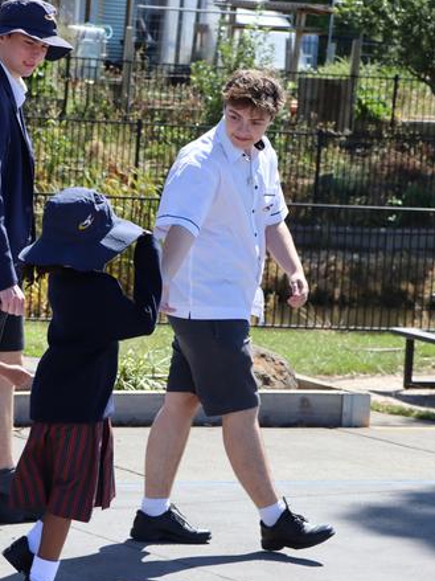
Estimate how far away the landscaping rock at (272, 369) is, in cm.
1483.3
